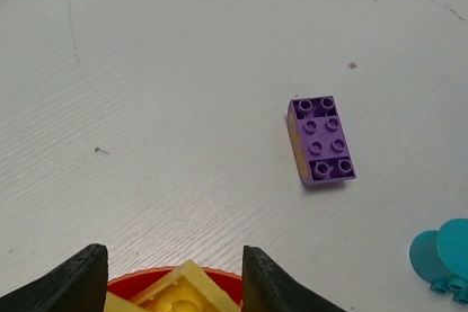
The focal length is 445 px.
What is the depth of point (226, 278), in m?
0.193
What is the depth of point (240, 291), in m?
0.193
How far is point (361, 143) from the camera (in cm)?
32.5
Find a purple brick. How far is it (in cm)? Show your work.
Position in the image: (321, 141)
Opposite edges: (292, 146), (344, 134)
Size in pixels = √((344 − 292)² + (146 − 134)²) = 53 px
Actual size ≈ 3.6 cm
Distance = focal length × actual size / size in pixels = 445 × 3.6 / 53 = 30.2 cm
